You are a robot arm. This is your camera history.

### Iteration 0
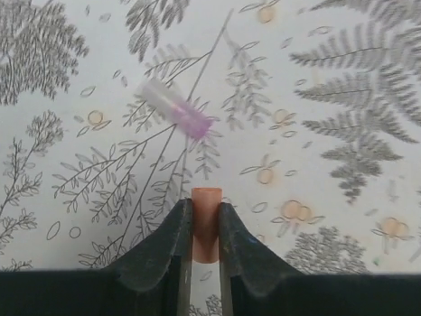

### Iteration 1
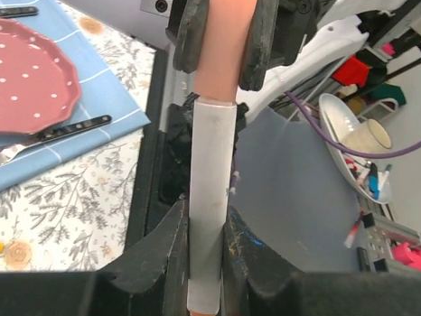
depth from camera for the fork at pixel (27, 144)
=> Its depth is about 43.3 centimetres.
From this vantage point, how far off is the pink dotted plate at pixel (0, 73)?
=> Maybe 46.2 centimetres.
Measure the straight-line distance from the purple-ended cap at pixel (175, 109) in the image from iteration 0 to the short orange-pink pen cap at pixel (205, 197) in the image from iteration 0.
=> My estimate is 6.6 centimetres.
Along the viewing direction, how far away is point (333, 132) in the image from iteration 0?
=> Point (333, 132) in the image from iteration 0 sits about 19.9 centimetres away.
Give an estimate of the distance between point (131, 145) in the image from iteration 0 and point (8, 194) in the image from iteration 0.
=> Around 6.9 centimetres.
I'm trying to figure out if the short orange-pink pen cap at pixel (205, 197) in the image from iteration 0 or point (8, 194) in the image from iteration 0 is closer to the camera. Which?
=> The short orange-pink pen cap at pixel (205, 197) in the image from iteration 0 is in front.
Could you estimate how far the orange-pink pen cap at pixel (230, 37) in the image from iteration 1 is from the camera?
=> About 9.2 centimetres.
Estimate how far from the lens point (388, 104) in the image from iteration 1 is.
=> Its depth is about 251.3 centimetres.
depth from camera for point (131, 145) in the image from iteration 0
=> Approximately 19.0 centimetres.
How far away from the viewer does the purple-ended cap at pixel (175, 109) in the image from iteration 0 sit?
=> Roughly 19.1 centimetres from the viewpoint.
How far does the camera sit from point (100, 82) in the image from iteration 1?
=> Its depth is about 55.3 centimetres.
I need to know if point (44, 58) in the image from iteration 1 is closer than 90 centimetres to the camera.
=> yes
